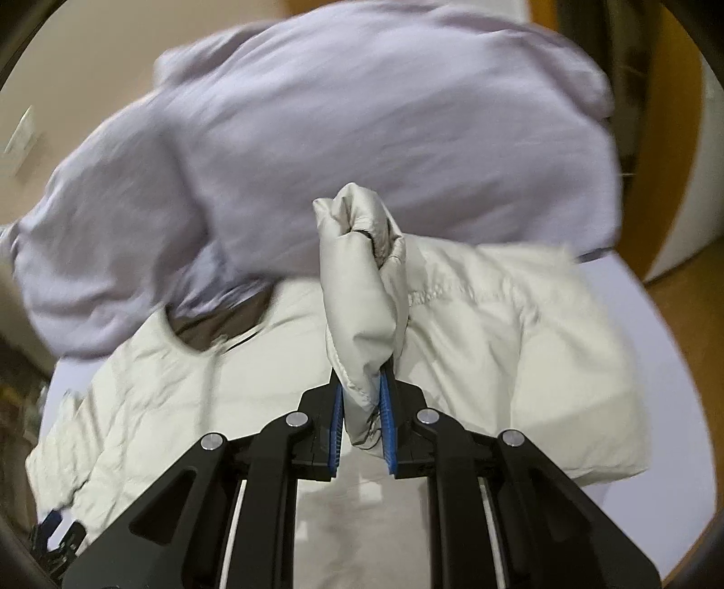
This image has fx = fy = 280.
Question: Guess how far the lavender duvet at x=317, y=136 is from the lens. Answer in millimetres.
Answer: 240

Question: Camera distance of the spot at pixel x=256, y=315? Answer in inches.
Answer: 11.8

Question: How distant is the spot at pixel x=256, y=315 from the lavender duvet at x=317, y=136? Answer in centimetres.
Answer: 20.2

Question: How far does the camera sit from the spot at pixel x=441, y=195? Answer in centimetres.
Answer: 27.2

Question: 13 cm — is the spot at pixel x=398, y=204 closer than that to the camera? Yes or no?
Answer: No.

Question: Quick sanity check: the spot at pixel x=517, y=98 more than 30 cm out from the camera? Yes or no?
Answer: No.

